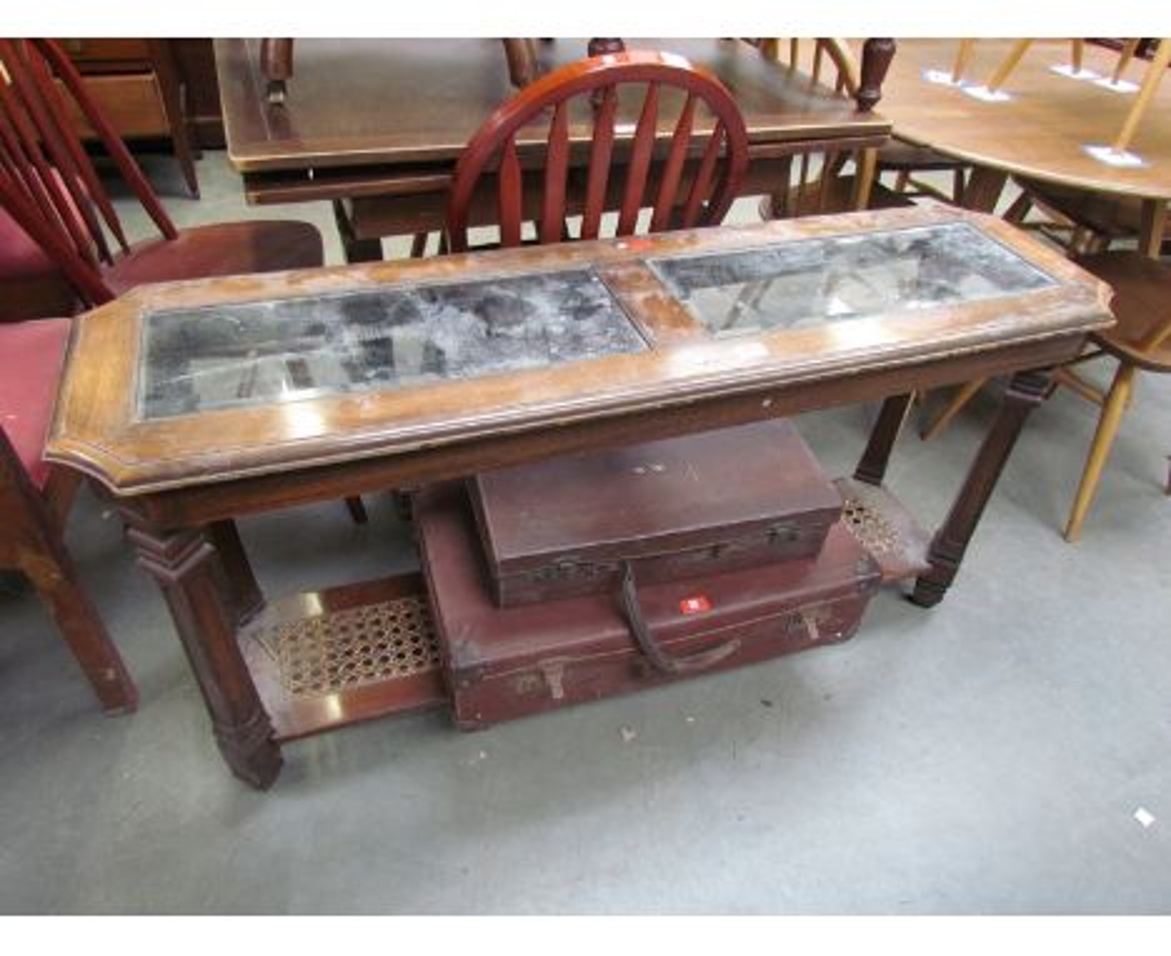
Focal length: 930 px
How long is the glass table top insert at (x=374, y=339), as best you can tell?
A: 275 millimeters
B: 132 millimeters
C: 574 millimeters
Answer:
C
